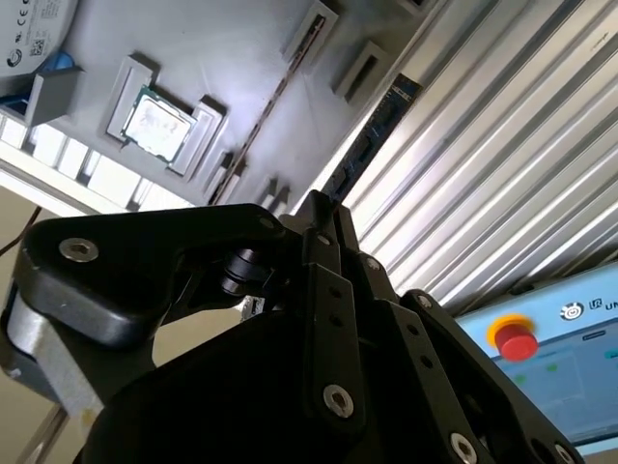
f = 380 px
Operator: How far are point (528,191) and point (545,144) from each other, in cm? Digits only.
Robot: 3.6
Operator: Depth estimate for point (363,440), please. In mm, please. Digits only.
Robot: 64
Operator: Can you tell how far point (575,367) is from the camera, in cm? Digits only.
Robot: 33.3
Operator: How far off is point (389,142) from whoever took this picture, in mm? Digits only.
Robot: 264
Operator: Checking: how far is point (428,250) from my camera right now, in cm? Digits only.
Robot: 30.7
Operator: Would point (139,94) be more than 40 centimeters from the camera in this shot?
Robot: no
